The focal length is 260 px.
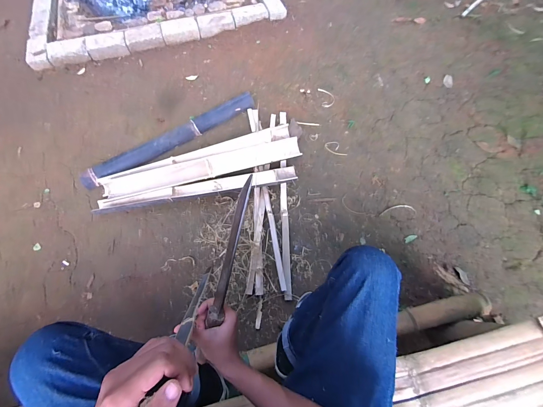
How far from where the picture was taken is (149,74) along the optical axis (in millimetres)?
1515

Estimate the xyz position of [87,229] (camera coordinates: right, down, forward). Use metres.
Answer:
(-0.827, 0.115, 1.181)

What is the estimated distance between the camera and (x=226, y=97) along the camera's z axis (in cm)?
145.7

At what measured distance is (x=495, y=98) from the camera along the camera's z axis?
151.2 centimetres

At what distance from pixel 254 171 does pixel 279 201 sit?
0.181 meters

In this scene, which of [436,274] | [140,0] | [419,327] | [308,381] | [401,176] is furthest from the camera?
[140,0]

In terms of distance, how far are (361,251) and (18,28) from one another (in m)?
2.466

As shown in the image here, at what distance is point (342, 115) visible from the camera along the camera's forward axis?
1395mm

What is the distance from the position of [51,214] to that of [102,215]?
0.249 meters

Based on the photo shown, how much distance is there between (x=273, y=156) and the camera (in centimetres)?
120.8

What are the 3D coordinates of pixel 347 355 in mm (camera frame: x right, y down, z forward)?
(129, 260, 448)

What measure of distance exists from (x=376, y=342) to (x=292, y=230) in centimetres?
71.6

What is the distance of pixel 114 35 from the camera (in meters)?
1.543

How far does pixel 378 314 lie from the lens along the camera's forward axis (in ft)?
1.471

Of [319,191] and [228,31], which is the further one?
[228,31]

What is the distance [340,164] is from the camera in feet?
4.186

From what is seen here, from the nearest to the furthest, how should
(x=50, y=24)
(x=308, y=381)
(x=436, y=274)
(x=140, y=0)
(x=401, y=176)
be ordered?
1. (x=308, y=381)
2. (x=436, y=274)
3. (x=401, y=176)
4. (x=50, y=24)
5. (x=140, y=0)

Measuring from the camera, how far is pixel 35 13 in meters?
1.640

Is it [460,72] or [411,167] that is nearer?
[411,167]

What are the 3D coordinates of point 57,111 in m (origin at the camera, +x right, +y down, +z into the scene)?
(-1.164, -0.502, 1.431)

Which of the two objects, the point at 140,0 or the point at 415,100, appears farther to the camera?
the point at 140,0

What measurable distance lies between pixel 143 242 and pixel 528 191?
5.944 feet

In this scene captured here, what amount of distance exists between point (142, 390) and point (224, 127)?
1.279m
